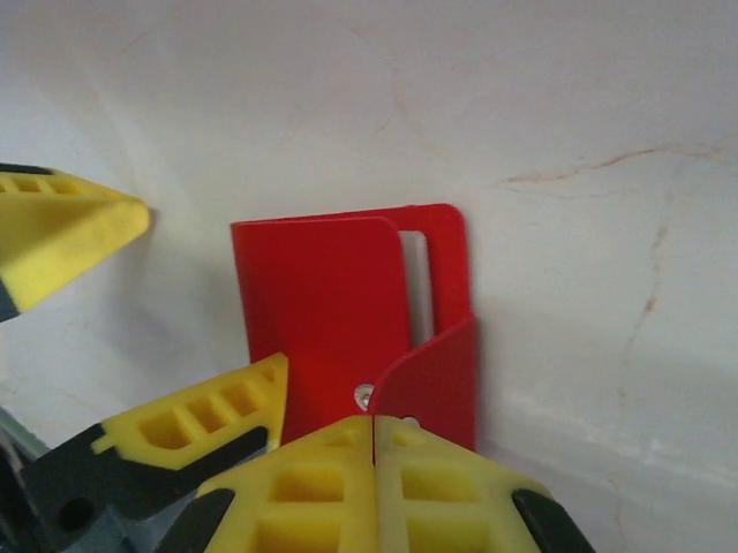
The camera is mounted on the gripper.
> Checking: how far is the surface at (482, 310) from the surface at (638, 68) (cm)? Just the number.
6.7
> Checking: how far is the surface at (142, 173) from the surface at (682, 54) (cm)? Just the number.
19.3
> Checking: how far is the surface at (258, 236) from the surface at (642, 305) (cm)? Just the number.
11.0
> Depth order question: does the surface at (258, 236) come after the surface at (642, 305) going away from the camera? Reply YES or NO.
YES.
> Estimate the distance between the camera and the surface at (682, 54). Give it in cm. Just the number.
9.3
